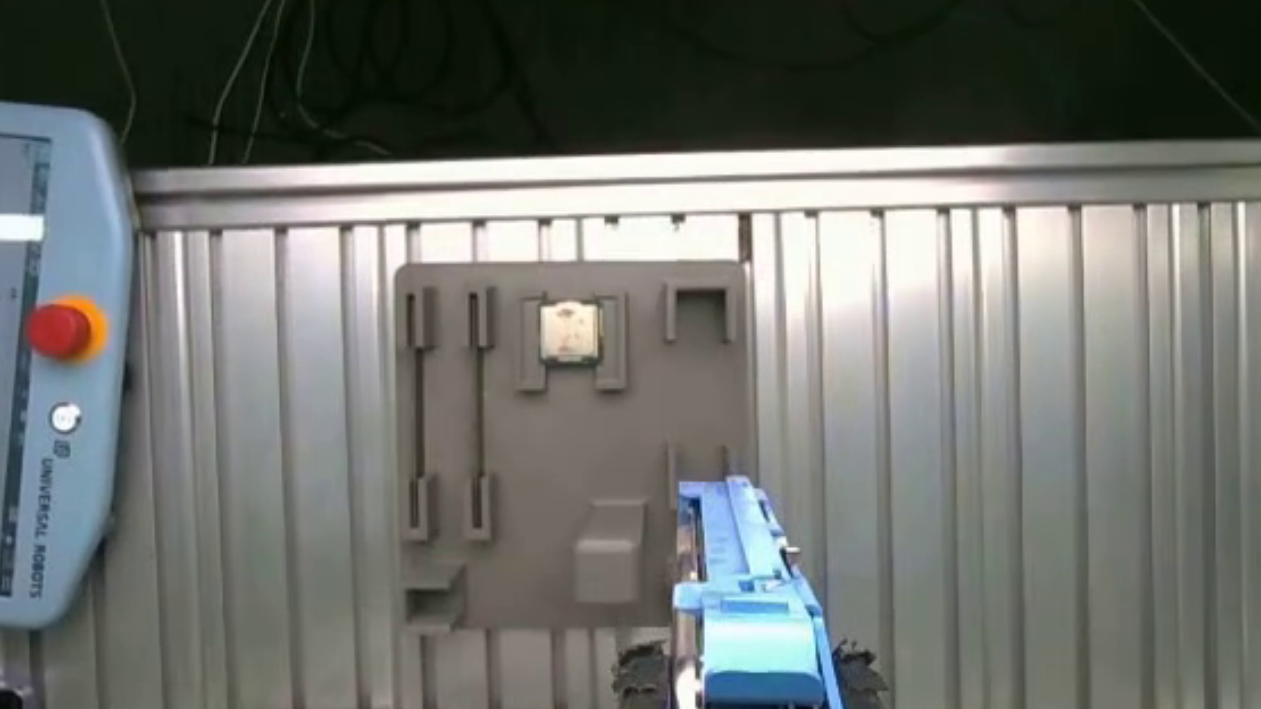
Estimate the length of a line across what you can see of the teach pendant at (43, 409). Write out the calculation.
Real size ~ 29.3 cm
Edge pixels: (43, 107), (43, 628)
Apparent size = 628 - 107 = 521 px
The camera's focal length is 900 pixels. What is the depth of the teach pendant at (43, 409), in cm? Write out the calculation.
Depth = focal length * real size / apparent size = 900 * 29.3 / 521 = 50.6 cm
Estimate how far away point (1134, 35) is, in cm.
136.1
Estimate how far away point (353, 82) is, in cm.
136.2
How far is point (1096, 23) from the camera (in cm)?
135.9
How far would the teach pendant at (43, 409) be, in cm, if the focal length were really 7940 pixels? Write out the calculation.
Depth = focal length * real size / apparent size = 7940 * 29.3 / 521 = 446.5 cm
